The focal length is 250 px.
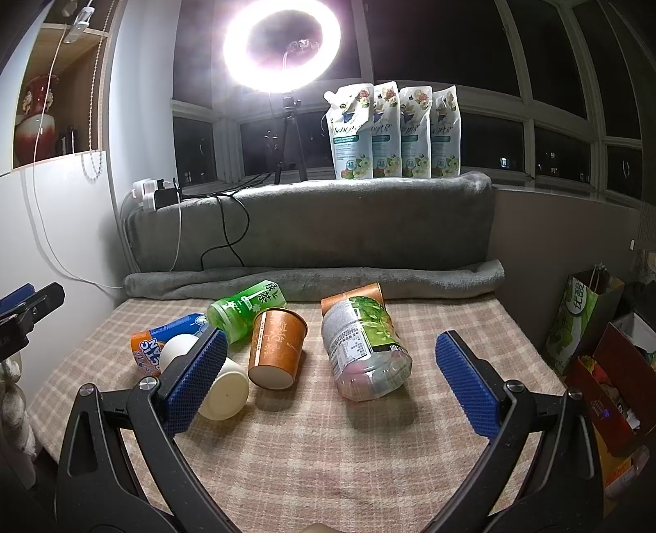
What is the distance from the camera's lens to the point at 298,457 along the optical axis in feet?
0.579

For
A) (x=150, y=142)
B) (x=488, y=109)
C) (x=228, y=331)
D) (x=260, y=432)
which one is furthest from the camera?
(x=488, y=109)

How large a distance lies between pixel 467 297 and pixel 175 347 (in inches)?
17.27

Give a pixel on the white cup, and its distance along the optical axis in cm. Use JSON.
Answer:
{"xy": [224, 394], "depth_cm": 20.6}

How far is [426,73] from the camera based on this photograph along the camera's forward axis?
35.55 inches

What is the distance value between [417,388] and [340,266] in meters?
0.267

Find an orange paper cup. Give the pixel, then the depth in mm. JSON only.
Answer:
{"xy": [277, 349], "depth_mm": 257}

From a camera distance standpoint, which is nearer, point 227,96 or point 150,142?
point 150,142

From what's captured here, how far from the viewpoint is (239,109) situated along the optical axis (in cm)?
103.7

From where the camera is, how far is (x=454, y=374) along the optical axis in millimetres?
87

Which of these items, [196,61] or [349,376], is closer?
[349,376]

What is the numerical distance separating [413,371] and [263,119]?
1.243m

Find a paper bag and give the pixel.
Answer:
(582, 320)

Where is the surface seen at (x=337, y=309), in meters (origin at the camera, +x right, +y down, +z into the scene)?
(0.009, 0.055, 0.277)

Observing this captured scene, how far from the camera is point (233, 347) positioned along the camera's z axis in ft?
1.096

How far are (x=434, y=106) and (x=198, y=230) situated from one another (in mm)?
573

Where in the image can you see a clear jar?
(365,349)

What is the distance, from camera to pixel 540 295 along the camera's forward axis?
439mm

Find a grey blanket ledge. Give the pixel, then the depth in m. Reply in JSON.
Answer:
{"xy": [328, 222], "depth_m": 0.437}

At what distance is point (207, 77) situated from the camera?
0.904 m

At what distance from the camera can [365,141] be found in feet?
1.575

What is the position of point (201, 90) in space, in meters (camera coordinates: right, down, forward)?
(-0.606, -0.801, 0.891)
